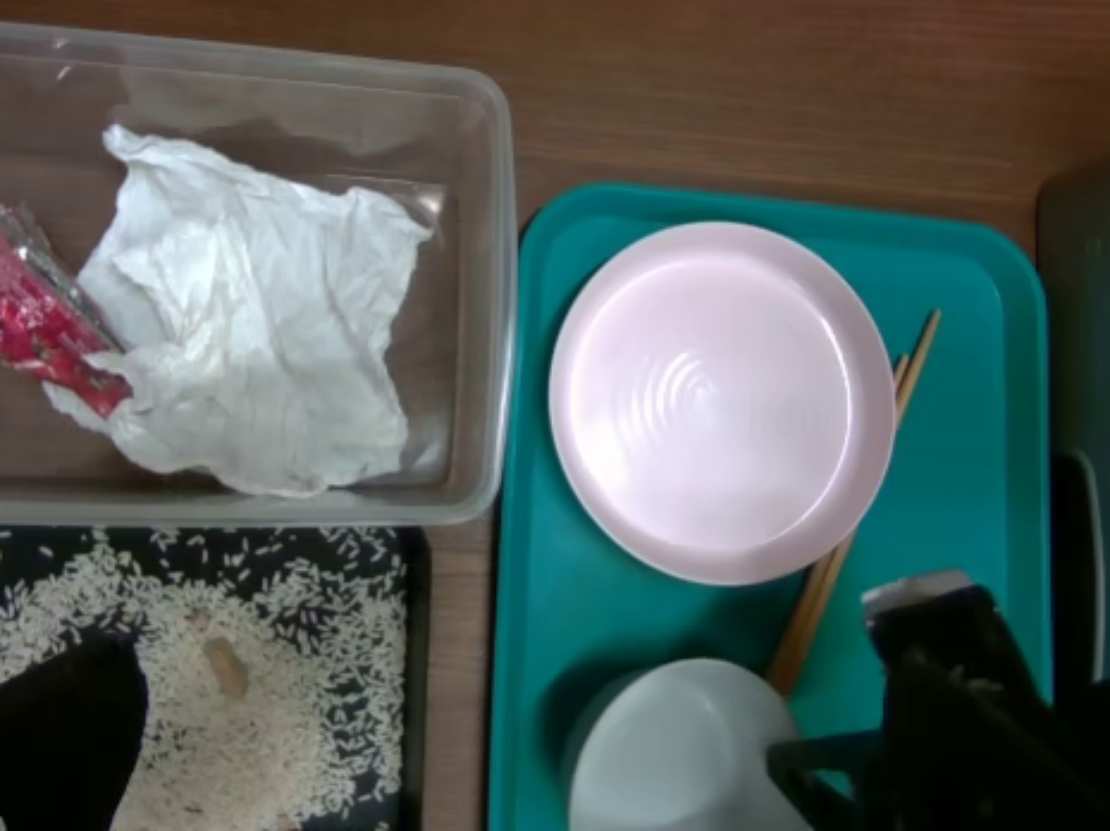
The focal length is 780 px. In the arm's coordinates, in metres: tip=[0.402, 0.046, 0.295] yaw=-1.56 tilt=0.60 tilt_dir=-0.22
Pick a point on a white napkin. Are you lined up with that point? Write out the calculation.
White napkin: pixel (247, 271)
Going straight down, the gripper lands at: (424, 542)
Error right in the image ≈ -0.090 m
Error up in the image ≈ 0.130 m
Image right, in the arm's axes = (cos(yaw), sin(yaw)) = (cos(-1.56), sin(-1.56)) = (0.011, -1.000)
Image up, in the arm's axes = (-sin(yaw), cos(yaw)) = (1.000, 0.011)
Move = error right × image right + error up × image up = -0.090 × (0.011, -1.000) + 0.130 × (1.000, 0.011) = (0.129, 0.091) m
Goal = tip + move = (0.402, 0.046) + (0.129, 0.091) = (0.531, 0.137) m
Distance to move = √(0.129² + 0.091²) = 0.158 m
Lined up (within 0.02 m)? 0.158 ≥ 0.02, so no
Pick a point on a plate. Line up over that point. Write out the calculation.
Plate: pixel (719, 390)
Going straight down, the gripper lands at: (424, 542)
Error right in the image ≈ 0.155 m
Error up in the image ≈ 0.081 m
Image right, in the arm's axes = (cos(yaw), sin(yaw)) = (cos(-1.56), sin(-1.56)) = (0.011, -1.000)
Image up, in the arm's axes = (-sin(yaw), cos(yaw)) = (1.000, 0.011)
Move = error right × image right + error up × image up = 0.155 × (0.011, -1.000) + 0.081 × (1.000, 0.011) = (0.083, -0.154) m
Goal = tip + move = (0.402, 0.046) + (0.083, -0.154) = (0.485, -0.108) m
Distance to move = √(0.083² + (-0.154)²) = 0.175 m
Lined up before moving (within 0.02 m)? 0.175 ≥ 0.02, so no
